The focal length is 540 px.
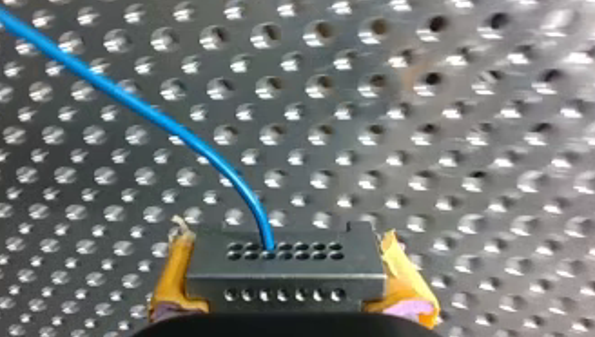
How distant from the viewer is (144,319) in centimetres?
28.6

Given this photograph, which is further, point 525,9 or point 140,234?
point 140,234

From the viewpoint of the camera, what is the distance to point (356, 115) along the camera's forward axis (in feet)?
0.70

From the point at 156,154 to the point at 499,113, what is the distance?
140mm

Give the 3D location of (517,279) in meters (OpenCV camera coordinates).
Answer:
(0.094, 0.047, 0.236)

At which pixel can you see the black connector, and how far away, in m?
(285, 278), 0.119 m

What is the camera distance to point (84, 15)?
0.21m

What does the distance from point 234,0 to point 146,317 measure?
174 millimetres

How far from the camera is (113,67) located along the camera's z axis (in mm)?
221

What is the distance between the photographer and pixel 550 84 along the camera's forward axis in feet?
0.64

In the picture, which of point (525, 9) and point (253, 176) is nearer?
point (525, 9)

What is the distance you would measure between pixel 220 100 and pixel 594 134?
0.14m

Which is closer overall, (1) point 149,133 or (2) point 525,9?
(2) point 525,9

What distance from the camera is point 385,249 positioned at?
134 millimetres

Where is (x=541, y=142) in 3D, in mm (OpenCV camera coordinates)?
(90, -10, 207)

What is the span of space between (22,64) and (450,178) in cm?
18.3

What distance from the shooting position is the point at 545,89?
197 mm

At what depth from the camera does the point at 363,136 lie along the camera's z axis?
0.22 metres

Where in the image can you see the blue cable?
(117, 89)

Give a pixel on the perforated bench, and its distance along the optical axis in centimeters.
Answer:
(479, 127), 20.8 centimeters
